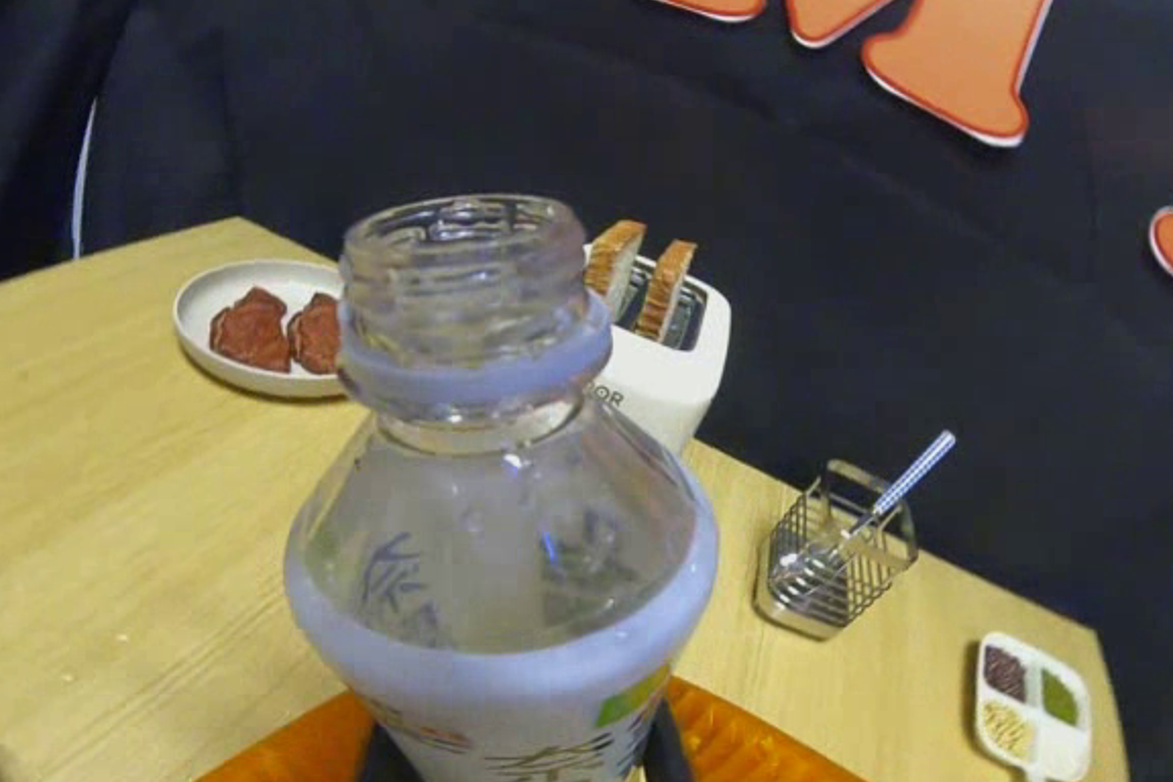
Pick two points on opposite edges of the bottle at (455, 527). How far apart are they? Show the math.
True size ≈ 5.9 cm
Endpoints: (308, 498), (716, 579)
Apparent size = √((716 − 308)² + (579 − 498)²) = 416 px
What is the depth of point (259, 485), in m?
0.399
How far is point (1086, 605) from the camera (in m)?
0.483
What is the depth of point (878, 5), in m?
0.373
